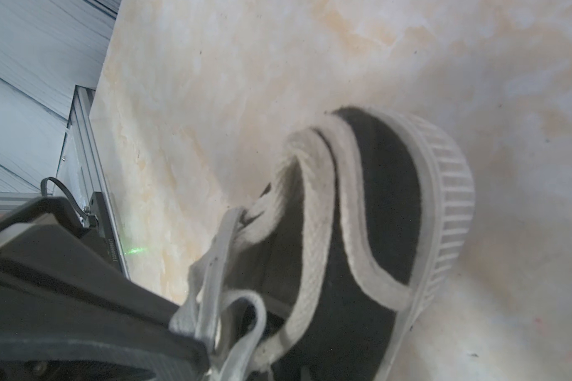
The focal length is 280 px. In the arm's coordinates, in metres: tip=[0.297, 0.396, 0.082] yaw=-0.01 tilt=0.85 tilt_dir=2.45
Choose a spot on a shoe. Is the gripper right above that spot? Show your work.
Shoe: at (321, 270)
Spot straight below the gripper: (286, 375)
Error right in the picture ≈ 0.020 m
Error up in the picture ≈ 0.036 m
Picture right, in the arm's axes = (cos(yaw), sin(yaw)) = (cos(-0.01), sin(-0.01)) = (1.000, -0.010)
Picture up, in the arm's axes = (-sin(yaw), cos(yaw)) = (0.010, 1.000)
Move = error right · picture right + error up · picture up = 0.020 · (1.000, -0.010) + 0.036 · (0.010, 1.000) = (0.020, 0.036) m
Target = tip + move = (0.297, 0.396) + (0.020, 0.036) = (0.317, 0.432) m
Length of the move = √(0.020² + 0.036²) = 0.041 m
Lined up (within 0.02 m)? 0.041 ≥ 0.02, so no
